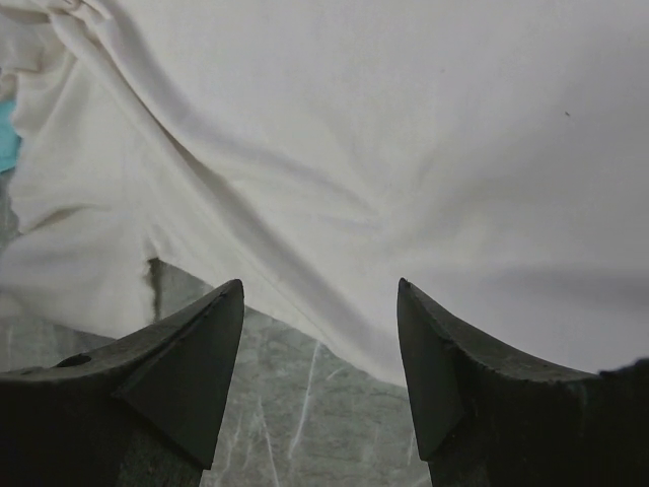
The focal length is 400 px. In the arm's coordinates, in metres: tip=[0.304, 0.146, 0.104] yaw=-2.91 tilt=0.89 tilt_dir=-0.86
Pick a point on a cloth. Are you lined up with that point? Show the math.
Cloth: pixel (318, 151)
Spot straight below the gripper: (408, 257)
Offset right in the picture ~ -0.059 m
Offset up in the picture ~ 0.063 m
Picture right, in the arm's axes = (cos(yaw), sin(yaw)) = (cos(-2.91), sin(-2.91)) = (-0.973, -0.230)
Picture up, in the arm's axes = (-sin(yaw), cos(yaw)) = (0.230, -0.973)
Move = offset right * picture right + offset up * picture up = -0.059 * (-0.973, -0.230) + 0.063 * (0.230, -0.973) = (0.072, -0.048) m
New position = tip + move = (0.304, 0.146) + (0.072, -0.048) = (0.376, 0.098) m
Distance to move = sqrt(0.072**2 + (-0.048)**2) = 0.087 m
Lined up (within 0.02 m)? 0.087 >= 0.02, so no
